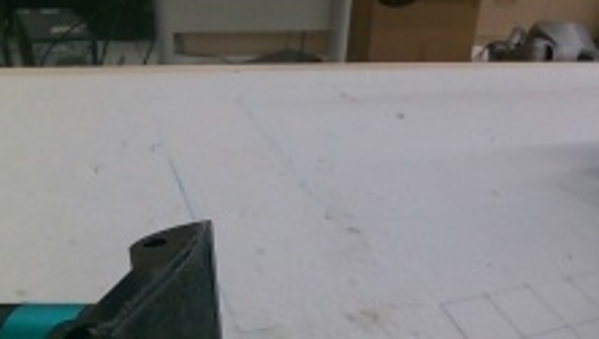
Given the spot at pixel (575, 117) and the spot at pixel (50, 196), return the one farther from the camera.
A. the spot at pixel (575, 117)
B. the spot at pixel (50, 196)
A
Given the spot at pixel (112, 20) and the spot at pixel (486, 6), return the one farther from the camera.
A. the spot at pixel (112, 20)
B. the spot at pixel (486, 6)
B
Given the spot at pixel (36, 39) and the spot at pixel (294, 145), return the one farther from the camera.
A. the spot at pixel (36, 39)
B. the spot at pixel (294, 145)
A
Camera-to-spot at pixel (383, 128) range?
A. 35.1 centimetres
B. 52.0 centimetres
A
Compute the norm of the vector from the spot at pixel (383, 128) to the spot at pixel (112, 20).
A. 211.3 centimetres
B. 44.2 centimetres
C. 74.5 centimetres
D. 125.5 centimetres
A
